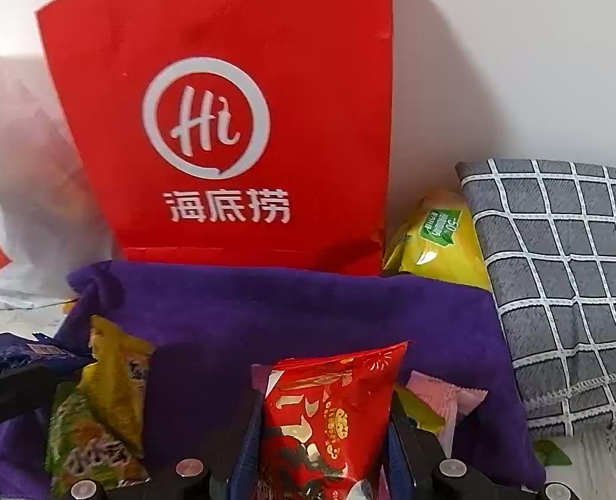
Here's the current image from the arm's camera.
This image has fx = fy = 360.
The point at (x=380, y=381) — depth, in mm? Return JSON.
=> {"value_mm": 96}
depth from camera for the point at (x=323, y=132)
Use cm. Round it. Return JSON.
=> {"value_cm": 20}
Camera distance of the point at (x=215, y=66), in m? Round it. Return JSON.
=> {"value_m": 0.18}
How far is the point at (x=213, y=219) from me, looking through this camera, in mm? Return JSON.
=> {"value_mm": 256}
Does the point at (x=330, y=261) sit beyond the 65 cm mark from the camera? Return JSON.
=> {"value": false}
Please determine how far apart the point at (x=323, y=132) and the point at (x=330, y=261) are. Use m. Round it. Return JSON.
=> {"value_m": 0.10}
